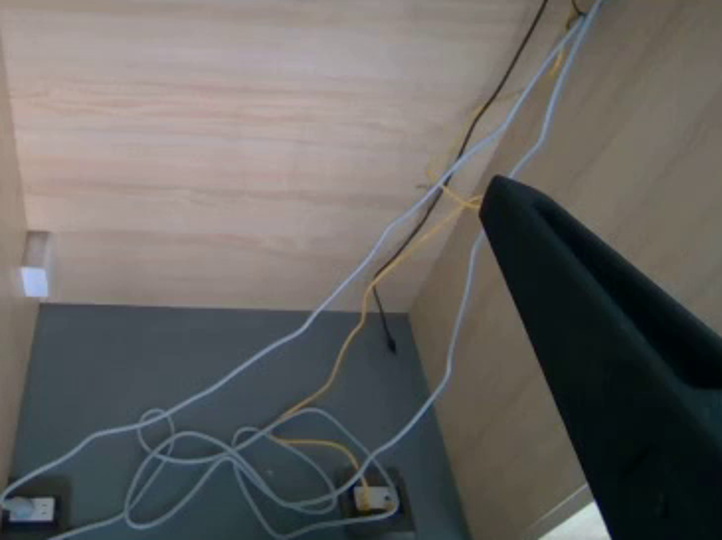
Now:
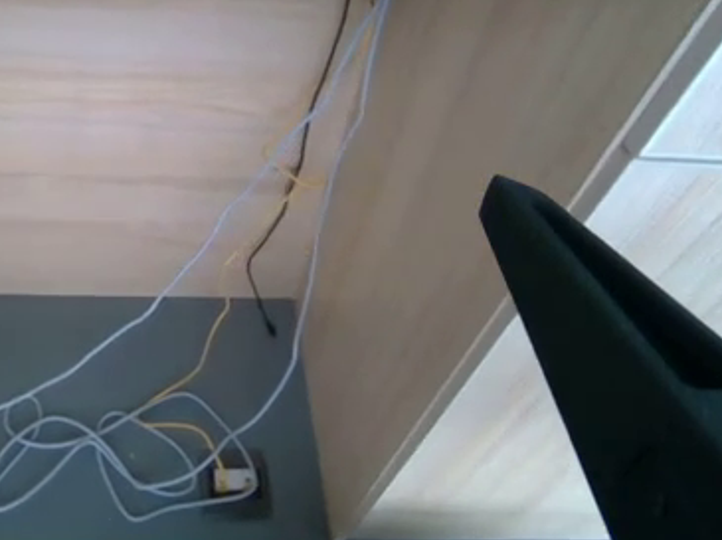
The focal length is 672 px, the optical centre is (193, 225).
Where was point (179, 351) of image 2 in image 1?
[302, 365]
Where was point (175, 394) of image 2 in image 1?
[304, 410]
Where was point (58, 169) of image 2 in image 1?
[202, 183]
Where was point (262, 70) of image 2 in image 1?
[430, 88]
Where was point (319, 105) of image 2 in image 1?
[486, 126]
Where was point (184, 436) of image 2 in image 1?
[324, 453]
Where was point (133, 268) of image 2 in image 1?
[255, 281]
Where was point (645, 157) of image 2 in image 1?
out of view
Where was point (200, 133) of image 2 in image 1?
[353, 150]
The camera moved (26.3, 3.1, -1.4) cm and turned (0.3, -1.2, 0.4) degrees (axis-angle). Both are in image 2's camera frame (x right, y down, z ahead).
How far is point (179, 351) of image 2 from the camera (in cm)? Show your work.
Same point in image 1: (302, 365)
Lens distortion: small
With the camera's turn undone = (302, 365) rotated by (-0.3, 1.2, -0.4) degrees = (318, 368)
Disparity in x = 318 − 179 = 139 px
Pixels from centre = 318 − 193 = 125 px
Depth = (focal length × move right − pixels from centre × move ahead) / disparity = (672 × 26.3 − 125 × (-1.4)) / 139 = (17673.6 − (-175)) / 139 = 17848.6 / 139 = 128.4 cm
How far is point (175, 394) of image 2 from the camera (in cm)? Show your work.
Same point in image 1: (304, 410)
Lens distortion: small
With the camera's turn undone = (304, 410) rotated by (-0.3, 1.2, -0.4) degrees = (320, 414)
Disparity in x = 320 − 175 = 145 px
Pixels from centre = 320 − 193 = 127 px
Depth = (focal length × move right − pixels from centre × move ahead) / disparity = (672 × 26.3 − 127 × (-1.4)) / 145 = (17673.6 − (-177.8)) / 145 = 17851.4 / 145 = 123.1 cm
